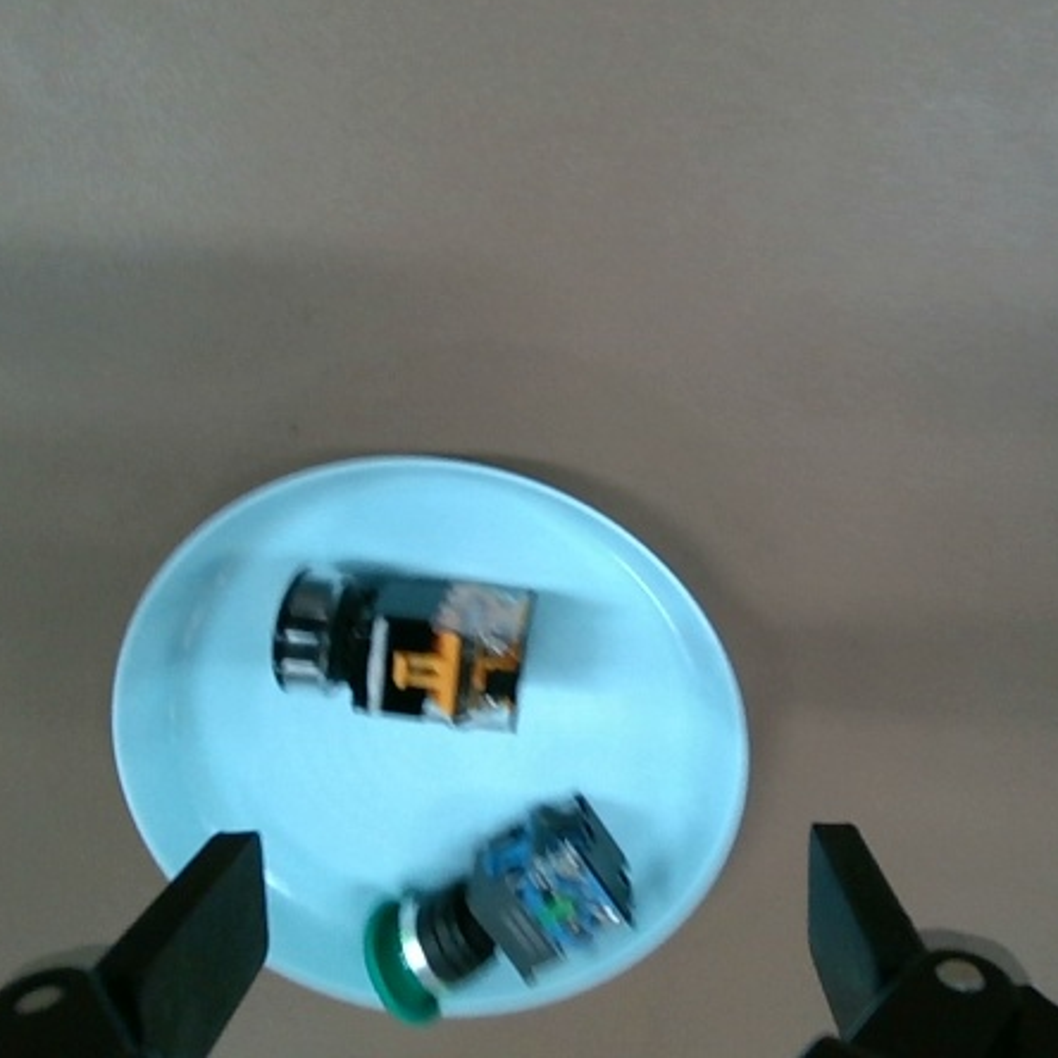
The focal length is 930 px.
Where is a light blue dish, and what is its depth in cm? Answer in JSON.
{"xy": [642, 630], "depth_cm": 27.3}
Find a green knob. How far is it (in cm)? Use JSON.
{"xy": [523, 906], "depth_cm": 27.1}
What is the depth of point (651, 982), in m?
0.318
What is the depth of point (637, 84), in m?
0.235
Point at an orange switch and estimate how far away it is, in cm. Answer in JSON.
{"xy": [415, 649], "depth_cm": 23.9}
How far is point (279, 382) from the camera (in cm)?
25.9
